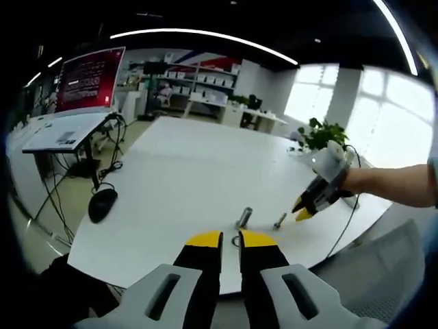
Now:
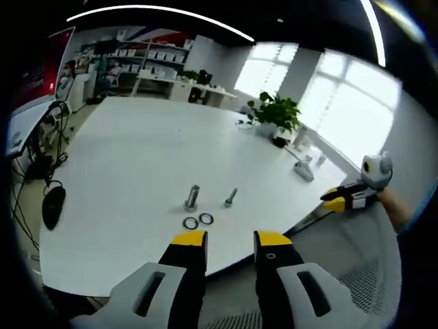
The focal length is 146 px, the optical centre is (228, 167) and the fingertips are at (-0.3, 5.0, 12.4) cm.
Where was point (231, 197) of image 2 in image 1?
[280, 221]
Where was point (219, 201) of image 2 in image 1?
[268, 224]
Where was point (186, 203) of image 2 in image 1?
[237, 223]
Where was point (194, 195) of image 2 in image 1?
[246, 216]
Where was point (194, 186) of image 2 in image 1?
[247, 207]
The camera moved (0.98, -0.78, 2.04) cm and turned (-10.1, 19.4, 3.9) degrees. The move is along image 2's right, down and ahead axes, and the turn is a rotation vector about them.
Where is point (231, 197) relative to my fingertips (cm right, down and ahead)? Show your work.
Match in image 1: (280, 221)
Lens distortion: small
Corrected for the turn = (280, 221) rotated by (10.1, -19.4, -3.9) degrees = (230, 189)
Disparity in y = 189 - 197 = -8 px, too small to triangulate
Estimated depth ~ 36.7 cm
Right of the camera ~ 0.9 cm
Down from the camera ~ 7.8 cm
From the fingertips = (right, down, depth) - fingertips = (0.9, 7.8, 36.7) - (-0.3, 5.0, 12.4) = (1.2, 2.8, 24.3) cm
If I closed now, would that point be between the fingertips? no
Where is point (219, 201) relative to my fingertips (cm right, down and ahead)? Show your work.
Match in image 1: (268, 224)
Lens distortion: small
Corrected for the turn = (268, 224) rotated by (10.1, -19.4, -3.9) degrees = (219, 193)
Disparity in y = 193 - 201 = -8 px, too small to triangulate
Estimated depth ~ 38.5 cm
Right of the camera ~ -2.4 cm
Down from the camera ~ 9.3 cm
From the fingertips = (right, down, depth) - fingertips = (-2.4, 9.3, 38.5) - (-0.3, 5.0, 12.4) = (-2.1, 4.3, 26.1) cm
If I closed now, would that point be between the fingertips? no
